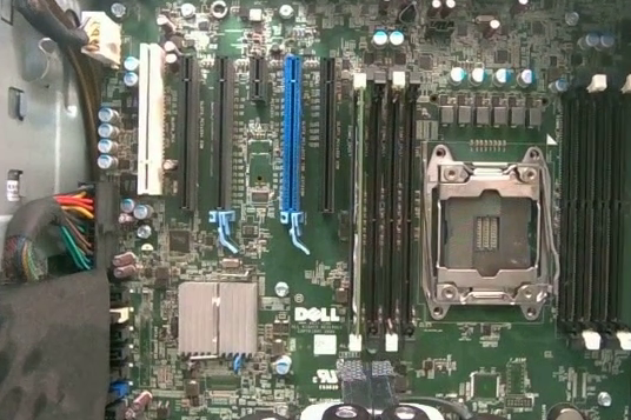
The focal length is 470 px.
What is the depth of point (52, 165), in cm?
24.3
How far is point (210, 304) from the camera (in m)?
0.265
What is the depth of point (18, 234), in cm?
20.5
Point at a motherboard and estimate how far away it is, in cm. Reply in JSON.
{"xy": [352, 168], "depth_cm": 27.3}
